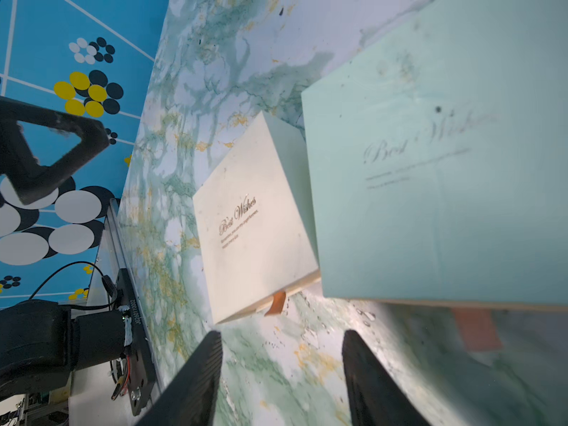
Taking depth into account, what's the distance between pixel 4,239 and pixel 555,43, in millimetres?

About 689 millimetres, straight-line.

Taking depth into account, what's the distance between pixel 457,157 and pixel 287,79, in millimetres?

About 134 millimetres, straight-line.

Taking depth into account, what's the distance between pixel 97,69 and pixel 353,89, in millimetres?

About 518 millimetres, straight-line.

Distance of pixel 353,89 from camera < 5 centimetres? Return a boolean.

False

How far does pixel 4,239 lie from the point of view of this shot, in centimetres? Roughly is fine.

That's 42 centimetres.

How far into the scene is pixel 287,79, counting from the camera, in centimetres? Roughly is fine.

I'd estimate 17 centimetres.

